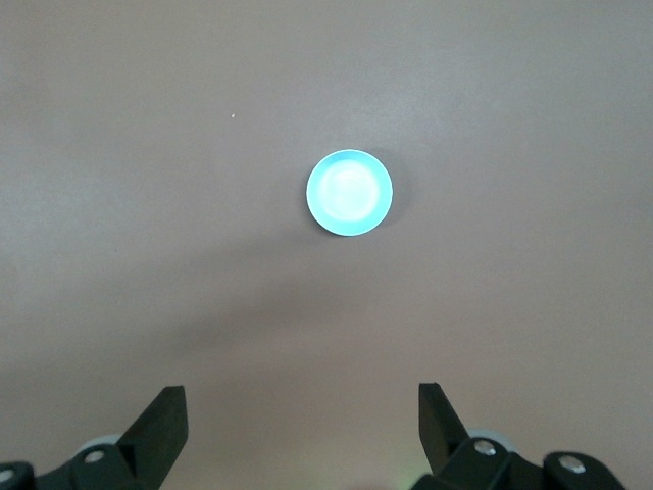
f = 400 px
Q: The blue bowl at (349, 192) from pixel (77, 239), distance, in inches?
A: 17.1
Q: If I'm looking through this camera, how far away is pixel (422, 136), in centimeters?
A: 58.2
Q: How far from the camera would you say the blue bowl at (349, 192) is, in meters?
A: 0.592
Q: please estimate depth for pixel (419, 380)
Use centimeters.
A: 65.6
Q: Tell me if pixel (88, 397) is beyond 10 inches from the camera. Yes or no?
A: Yes.
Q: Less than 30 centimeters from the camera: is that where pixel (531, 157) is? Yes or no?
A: No.
